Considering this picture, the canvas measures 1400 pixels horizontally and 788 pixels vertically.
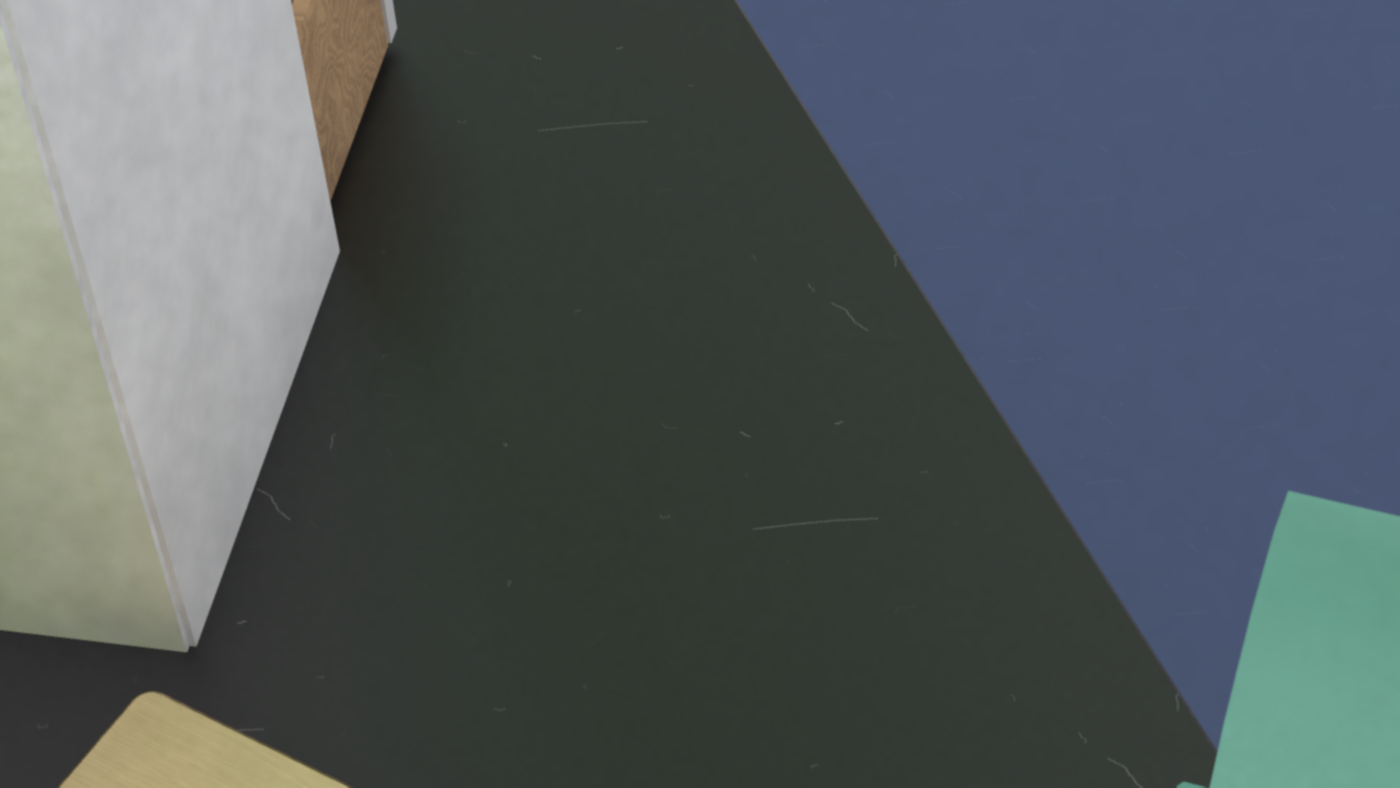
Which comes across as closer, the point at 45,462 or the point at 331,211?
the point at 45,462

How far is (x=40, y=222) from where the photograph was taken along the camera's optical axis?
1.024 meters

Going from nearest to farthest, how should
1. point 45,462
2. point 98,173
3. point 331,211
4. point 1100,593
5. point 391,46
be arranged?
point 98,173, point 45,462, point 1100,593, point 331,211, point 391,46

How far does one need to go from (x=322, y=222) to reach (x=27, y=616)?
24.2cm

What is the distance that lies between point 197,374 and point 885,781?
13.06 inches

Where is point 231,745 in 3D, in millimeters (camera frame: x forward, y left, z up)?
(1167, 193, -145)

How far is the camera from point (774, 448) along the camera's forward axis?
1.279 metres

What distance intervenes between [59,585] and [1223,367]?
5.096ft

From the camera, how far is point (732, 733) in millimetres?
1176

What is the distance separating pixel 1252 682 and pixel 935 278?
204.1cm

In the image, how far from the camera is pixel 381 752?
117.7 cm

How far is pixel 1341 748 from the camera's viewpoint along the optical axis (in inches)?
23.86

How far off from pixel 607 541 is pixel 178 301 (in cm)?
22.2

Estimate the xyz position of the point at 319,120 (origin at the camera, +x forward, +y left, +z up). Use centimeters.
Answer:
(135.8, 18.3, 13.1)

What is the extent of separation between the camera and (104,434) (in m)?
1.112

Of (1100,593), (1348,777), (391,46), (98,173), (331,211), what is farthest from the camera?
(391,46)

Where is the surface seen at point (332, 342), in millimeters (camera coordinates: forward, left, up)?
(1334, 173, 24)

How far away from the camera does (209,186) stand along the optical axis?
117.3cm

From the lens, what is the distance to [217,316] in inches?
47.27

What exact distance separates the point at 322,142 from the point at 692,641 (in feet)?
1.081

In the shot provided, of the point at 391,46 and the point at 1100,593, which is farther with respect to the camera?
the point at 391,46

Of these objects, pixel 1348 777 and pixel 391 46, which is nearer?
pixel 1348 777

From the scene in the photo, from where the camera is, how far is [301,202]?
1.304 meters
